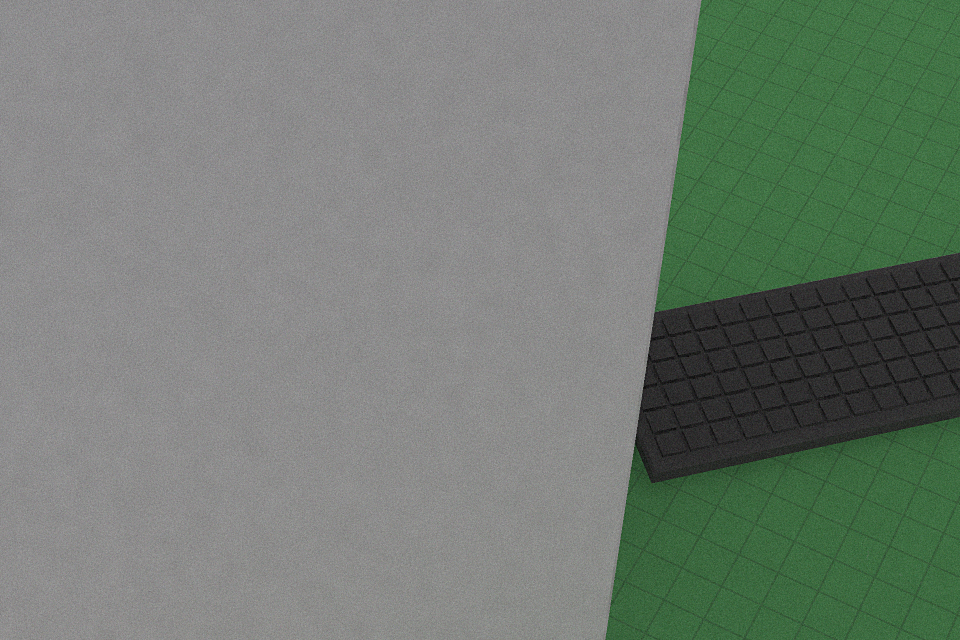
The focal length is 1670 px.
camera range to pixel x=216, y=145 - 46.8 centimeters
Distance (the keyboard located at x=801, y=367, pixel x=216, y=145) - 71.3 centimeters
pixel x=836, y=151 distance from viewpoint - 128.0 centimeters
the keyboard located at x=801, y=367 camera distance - 111.5 centimeters
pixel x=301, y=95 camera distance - 46.3 centimeters
